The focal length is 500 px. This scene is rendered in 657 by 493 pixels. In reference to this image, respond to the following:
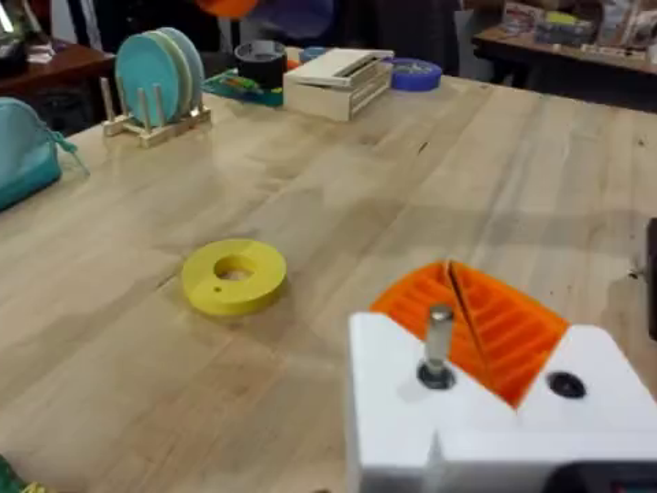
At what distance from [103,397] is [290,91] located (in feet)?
1.815

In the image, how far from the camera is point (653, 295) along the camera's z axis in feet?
1.416

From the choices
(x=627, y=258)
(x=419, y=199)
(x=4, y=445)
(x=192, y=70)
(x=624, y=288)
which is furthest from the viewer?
(x=192, y=70)

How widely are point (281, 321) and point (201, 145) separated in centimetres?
35.2

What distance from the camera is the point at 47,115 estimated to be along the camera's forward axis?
136.4 centimetres

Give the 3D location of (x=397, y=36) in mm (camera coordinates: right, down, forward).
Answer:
(197, -600, 1431)

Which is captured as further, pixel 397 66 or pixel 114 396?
pixel 397 66

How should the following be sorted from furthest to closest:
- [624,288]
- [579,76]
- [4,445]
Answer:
[579,76]
[624,288]
[4,445]

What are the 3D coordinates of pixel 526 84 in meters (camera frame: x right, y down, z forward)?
(0.660, -0.541, 1.670)

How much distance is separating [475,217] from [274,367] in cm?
29.4

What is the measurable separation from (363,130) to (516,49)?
1.140 meters

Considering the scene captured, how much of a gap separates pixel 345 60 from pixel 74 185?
0.451 m

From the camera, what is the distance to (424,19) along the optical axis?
140.5 cm

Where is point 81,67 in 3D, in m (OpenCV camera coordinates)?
(-0.619, -0.447, 1.251)

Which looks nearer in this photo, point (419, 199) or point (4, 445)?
point (4, 445)

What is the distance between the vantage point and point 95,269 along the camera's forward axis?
0.445 metres

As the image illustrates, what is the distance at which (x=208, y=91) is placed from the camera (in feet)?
2.720

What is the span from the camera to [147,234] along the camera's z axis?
491 millimetres

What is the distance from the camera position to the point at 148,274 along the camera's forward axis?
1.451 ft

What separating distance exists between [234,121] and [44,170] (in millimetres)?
273

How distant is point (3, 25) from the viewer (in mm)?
1308

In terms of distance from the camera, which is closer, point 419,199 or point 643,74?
point 419,199

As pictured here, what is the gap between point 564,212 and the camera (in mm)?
558
